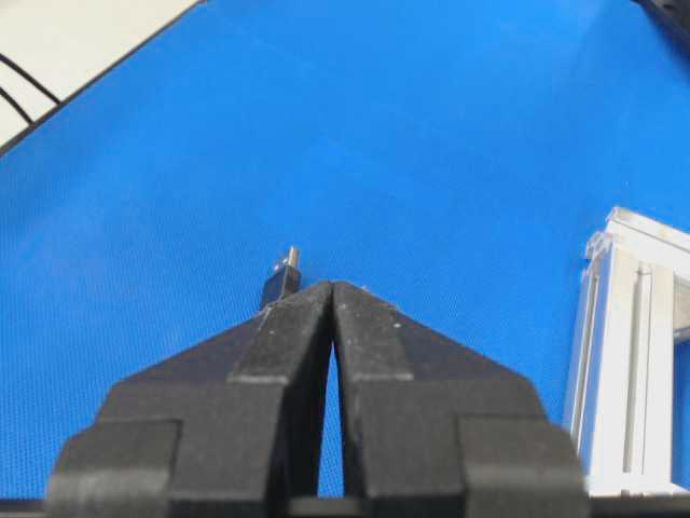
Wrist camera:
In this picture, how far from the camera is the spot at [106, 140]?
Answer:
around 32.2 centimeters
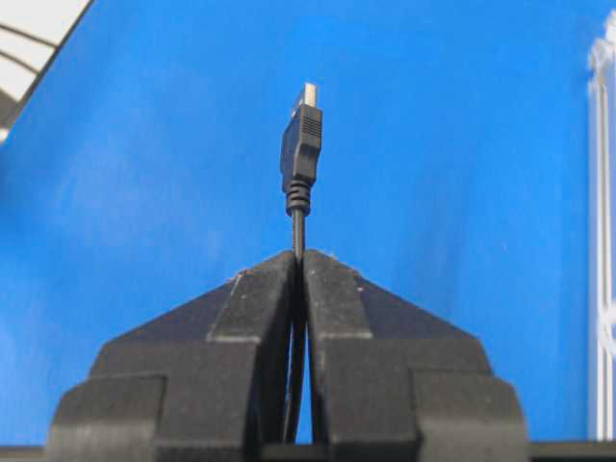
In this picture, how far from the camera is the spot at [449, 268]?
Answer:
around 24.7 centimeters
